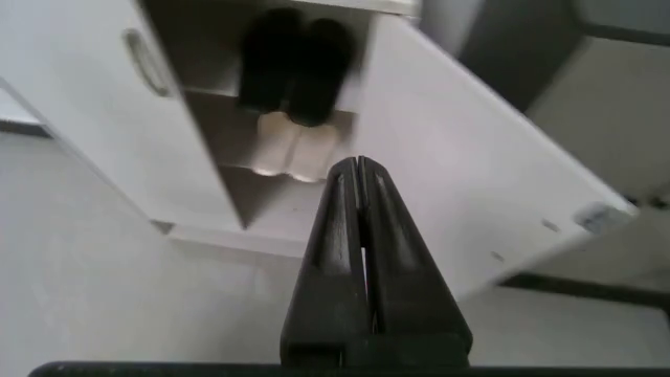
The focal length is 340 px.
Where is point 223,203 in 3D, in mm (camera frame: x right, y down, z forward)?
(-255, 36, 795)

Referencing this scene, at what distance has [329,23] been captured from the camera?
0.554 m

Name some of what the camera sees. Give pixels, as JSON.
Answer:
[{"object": "open door", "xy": [472, 179]}]

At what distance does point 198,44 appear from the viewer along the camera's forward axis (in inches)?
22.25

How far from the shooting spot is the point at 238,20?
0.564m

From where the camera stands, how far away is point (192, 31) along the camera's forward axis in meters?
0.568

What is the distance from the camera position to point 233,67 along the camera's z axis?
0.561 m

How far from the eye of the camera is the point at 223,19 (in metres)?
0.563

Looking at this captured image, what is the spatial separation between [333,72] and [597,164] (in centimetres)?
42.2

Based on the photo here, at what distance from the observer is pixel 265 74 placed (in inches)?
21.13

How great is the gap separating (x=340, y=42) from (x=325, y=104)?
101 millimetres

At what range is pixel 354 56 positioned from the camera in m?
0.579

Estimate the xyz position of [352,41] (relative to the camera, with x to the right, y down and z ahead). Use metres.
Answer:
(0.032, -0.245, 0.569)
